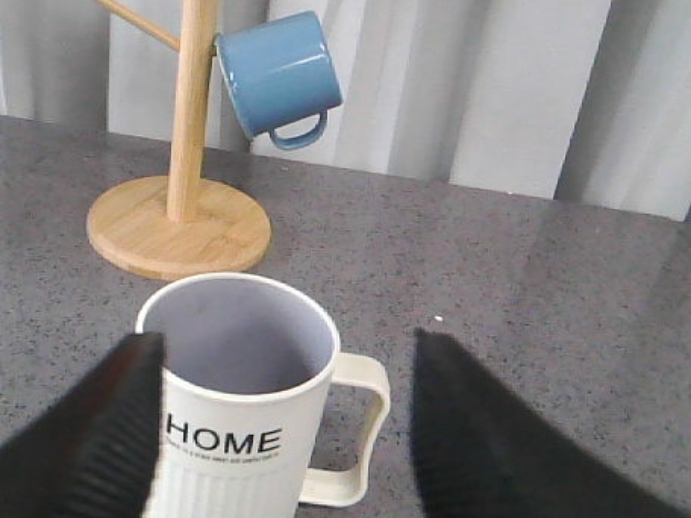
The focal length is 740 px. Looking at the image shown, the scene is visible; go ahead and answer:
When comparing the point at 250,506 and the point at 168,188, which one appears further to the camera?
the point at 168,188

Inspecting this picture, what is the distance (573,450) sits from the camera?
0.086 meters

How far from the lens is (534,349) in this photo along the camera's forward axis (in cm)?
49.8

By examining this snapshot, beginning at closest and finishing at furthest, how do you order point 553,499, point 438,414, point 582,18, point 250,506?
point 553,499, point 438,414, point 250,506, point 582,18

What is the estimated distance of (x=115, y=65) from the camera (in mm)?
639

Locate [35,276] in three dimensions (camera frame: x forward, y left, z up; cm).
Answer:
(46.1, 19.5, -1.1)

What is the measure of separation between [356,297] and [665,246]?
30.0 centimetres

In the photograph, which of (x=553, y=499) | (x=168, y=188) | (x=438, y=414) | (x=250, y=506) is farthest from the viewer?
(x=168, y=188)

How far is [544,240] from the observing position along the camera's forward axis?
2.045ft

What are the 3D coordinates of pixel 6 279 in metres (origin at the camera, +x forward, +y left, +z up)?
(0.454, 0.211, -0.013)

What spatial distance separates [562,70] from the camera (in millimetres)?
620

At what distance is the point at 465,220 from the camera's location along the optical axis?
63.0 cm

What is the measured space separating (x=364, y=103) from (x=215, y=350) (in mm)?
351

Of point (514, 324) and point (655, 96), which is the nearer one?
point (514, 324)

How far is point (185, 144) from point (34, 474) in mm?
437

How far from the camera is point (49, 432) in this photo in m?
0.082

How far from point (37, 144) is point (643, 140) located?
1.699 feet

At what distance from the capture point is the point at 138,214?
52.4 centimetres

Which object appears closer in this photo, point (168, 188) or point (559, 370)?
point (559, 370)

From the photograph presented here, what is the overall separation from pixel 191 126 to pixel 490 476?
1.431 feet

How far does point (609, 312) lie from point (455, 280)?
0.358ft

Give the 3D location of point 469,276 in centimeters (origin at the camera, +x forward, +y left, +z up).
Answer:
(55.6, -8.9, -1.2)

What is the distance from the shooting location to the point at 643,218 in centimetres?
69.0
